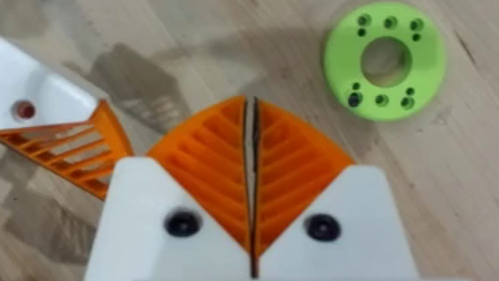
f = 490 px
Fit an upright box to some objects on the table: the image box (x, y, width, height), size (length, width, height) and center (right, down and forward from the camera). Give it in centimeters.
- green plastic ring: [324, 3, 122, 119]; [8.6, 8.4, 2.0]; [9.8, -5.9, 37.1] cm

